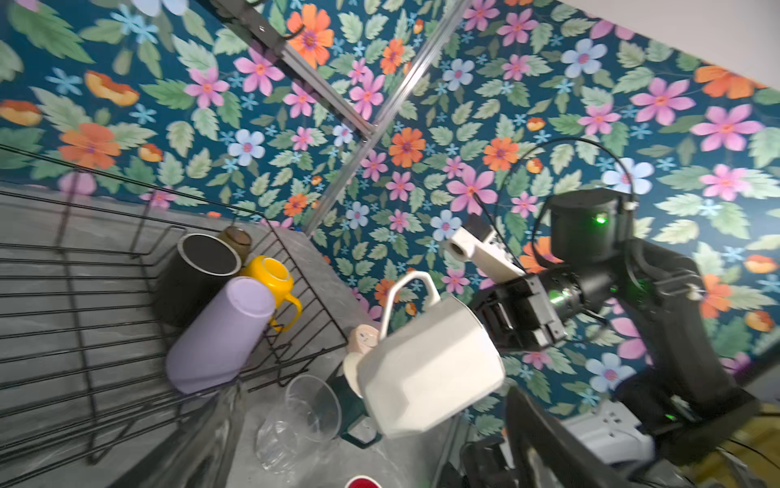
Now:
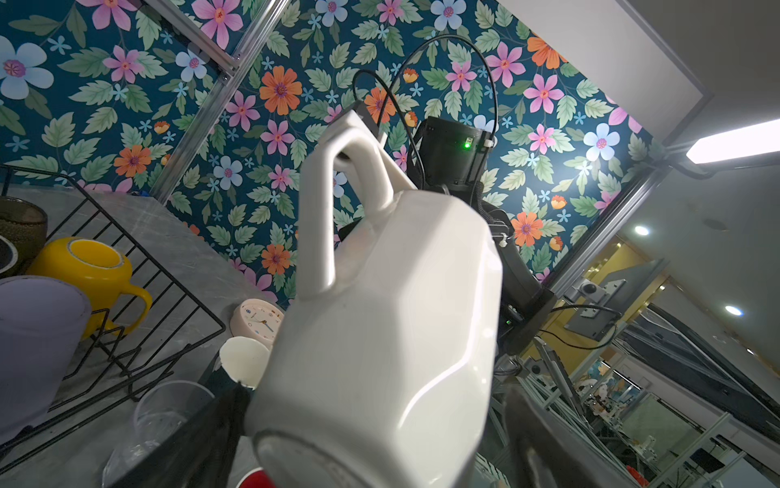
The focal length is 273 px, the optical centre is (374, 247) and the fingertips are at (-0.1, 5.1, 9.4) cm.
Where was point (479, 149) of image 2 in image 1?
[620, 211]
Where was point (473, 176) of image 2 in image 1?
[622, 238]
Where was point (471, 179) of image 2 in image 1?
[620, 241]
